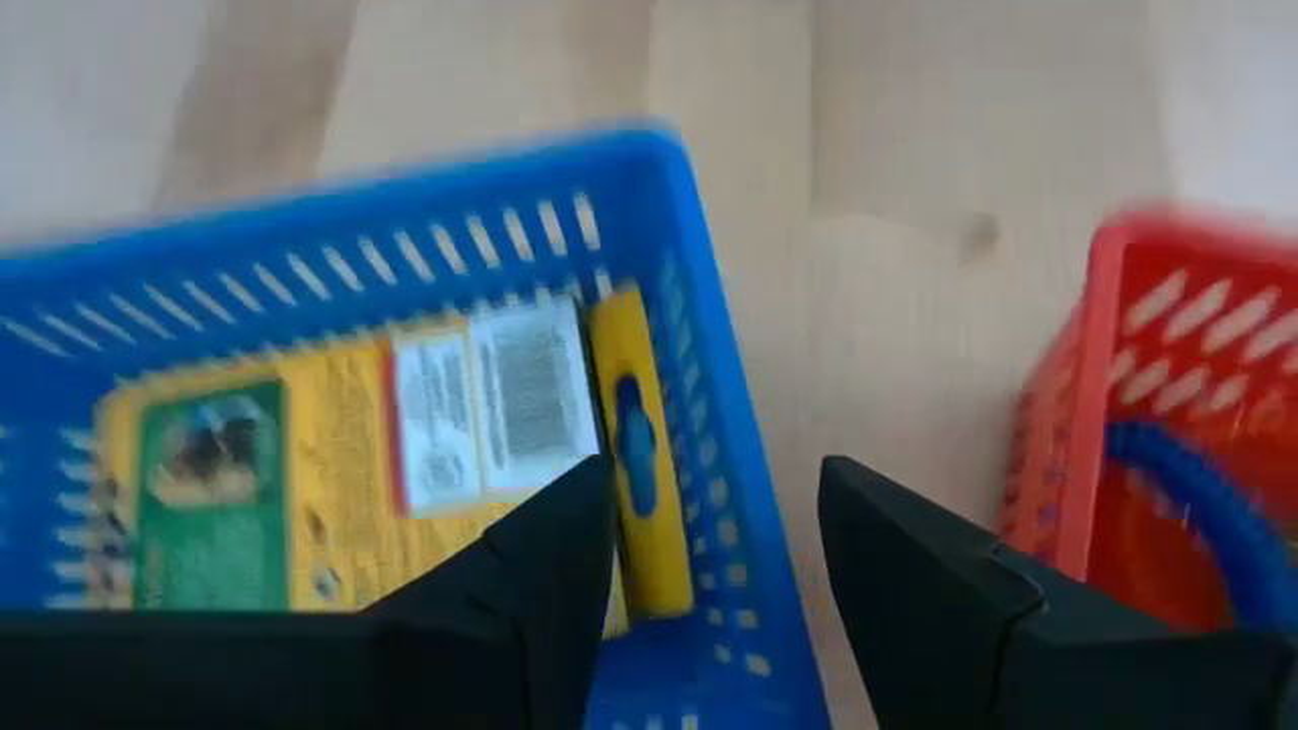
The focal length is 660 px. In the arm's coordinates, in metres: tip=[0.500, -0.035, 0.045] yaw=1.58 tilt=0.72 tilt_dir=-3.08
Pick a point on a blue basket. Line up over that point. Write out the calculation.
Blue basket: at (570, 215)
Spot straight below the gripper: (715, 485)
Offset right in the picture: about -0.026 m
Offset up in the picture: about 0.051 m
Picture right, in the arm's axes = (cos(yaw), sin(yaw)) = (cos(1.58), sin(1.58)) = (-0.009, 1.000)
Picture up, in the arm's axes = (-sin(yaw), cos(yaw)) = (-1.000, -0.009)
Move = offset right * picture right + offset up * picture up = -0.026 * (-0.009, 1.000) + 0.051 * (-1.000, -0.009) = (-0.051, -0.026) m
Target = tip + move = (0.500, -0.035) + (-0.051, -0.026) = (0.449, -0.061) m
Length of the move = sqrt((-0.051)^2 + (-0.026)^2) = 0.057 m
Lined up before moving (within 0.02 m)? 0.057 >= 0.02, so no
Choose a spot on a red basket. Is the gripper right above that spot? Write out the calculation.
Red basket: at (1173, 347)
Spot straight below the gripper: (715, 485)
Offset right in the picture: about 0.087 m
Offset up in the picture: about 0.027 m
Picture right, in the arm's axes = (cos(yaw), sin(yaw)) = (cos(1.58), sin(1.58)) = (-0.009, 1.000)
Picture up, in the arm's axes = (-sin(yaw), cos(yaw)) = (-1.000, -0.009)
Move = offset right * picture right + offset up * picture up = 0.087 * (-0.009, 1.000) + 0.027 * (-1.000, -0.009) = (-0.028, 0.087) m
Target = tip + move = (0.500, -0.035) + (-0.028, 0.087) = (0.472, 0.052) m
Length of the move = sqrt((-0.028)^2 + 0.087^2) = 0.091 m
Lined up (within 0.02 m)? 0.091 >= 0.02, so no
